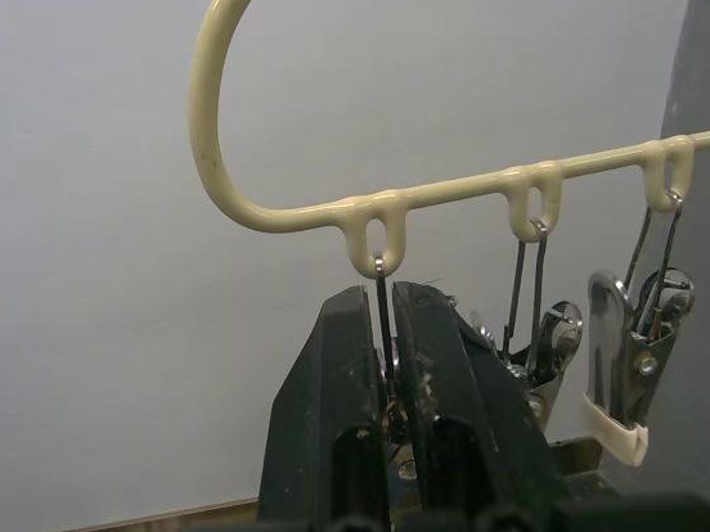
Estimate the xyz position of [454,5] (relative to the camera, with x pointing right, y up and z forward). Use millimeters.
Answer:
(137, 358, 704)

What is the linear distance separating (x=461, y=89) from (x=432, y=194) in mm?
662

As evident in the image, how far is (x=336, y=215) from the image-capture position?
0.414ft

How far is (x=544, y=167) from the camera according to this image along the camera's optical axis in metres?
0.16

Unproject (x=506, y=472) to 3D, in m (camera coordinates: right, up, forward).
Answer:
(0.018, -0.025, 0.061)

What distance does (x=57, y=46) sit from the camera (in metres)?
0.63

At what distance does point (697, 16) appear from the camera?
0.74 m

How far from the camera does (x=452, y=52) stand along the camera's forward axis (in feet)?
2.38

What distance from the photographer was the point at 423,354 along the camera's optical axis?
7.6 centimetres

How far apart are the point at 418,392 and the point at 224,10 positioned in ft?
0.28

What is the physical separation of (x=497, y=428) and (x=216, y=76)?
91 mm

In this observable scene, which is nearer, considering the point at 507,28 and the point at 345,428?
the point at 345,428

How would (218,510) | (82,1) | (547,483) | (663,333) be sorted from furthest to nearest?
1. (218,510)
2. (82,1)
3. (663,333)
4. (547,483)

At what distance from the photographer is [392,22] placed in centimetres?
69.9

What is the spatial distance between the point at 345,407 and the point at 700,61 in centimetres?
89.1

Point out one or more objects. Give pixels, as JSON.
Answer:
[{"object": "outermost silver clip", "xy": [380, 305]}]

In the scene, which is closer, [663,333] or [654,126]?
[663,333]

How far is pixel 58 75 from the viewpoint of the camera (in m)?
0.65
